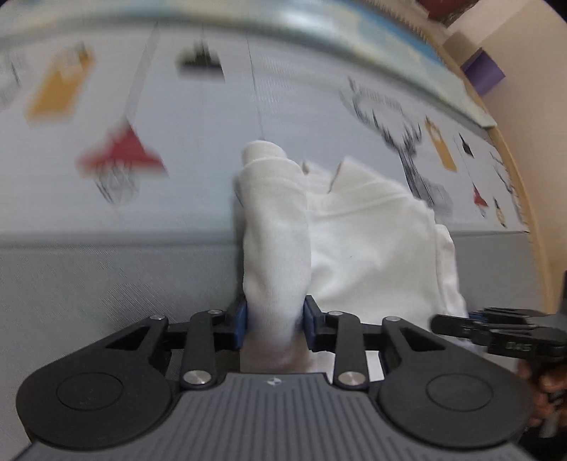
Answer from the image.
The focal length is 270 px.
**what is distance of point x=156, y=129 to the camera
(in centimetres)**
about 18.9 cm

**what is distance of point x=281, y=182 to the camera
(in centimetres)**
about 15.9 cm

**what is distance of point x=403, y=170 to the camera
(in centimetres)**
about 31.0 cm

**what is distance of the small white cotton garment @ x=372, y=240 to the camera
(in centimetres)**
about 18.5 cm

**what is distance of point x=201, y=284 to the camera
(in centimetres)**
about 16.7 cm

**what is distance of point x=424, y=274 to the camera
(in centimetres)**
about 19.6 cm

